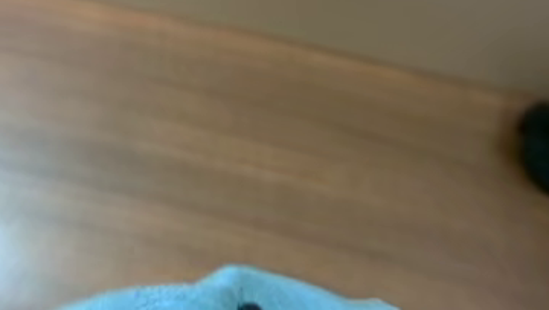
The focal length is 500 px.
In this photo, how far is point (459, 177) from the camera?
0.532 m

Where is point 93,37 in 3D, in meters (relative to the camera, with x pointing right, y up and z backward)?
(-0.209, 0.136, -0.551)

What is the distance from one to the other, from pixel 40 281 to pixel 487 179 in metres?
0.450

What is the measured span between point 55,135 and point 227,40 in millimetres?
221

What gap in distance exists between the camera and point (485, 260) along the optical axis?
0.494 m

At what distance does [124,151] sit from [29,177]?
0.095 meters

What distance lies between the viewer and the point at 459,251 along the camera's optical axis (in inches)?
19.45

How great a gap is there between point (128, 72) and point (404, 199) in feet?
1.059

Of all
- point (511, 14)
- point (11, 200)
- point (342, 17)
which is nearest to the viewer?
point (11, 200)

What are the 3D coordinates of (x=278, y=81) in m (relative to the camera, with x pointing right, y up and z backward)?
(0.003, 0.082, -0.556)

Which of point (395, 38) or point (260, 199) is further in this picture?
point (395, 38)

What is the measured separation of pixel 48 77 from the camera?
1.707 ft

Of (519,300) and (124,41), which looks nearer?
(519,300)

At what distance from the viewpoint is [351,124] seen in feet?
1.782

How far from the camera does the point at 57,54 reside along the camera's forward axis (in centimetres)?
53.5

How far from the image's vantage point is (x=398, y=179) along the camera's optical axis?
1.709ft

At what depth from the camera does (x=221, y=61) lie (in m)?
0.559

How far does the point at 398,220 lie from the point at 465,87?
7.52 inches

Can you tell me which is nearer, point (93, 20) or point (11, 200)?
point (11, 200)

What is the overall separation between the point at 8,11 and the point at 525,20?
0.559m

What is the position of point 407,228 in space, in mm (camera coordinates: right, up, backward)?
(128, -71, -498)

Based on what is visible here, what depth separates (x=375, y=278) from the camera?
47.0cm

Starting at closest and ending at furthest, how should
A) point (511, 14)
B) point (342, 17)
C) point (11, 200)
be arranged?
point (11, 200) < point (511, 14) < point (342, 17)
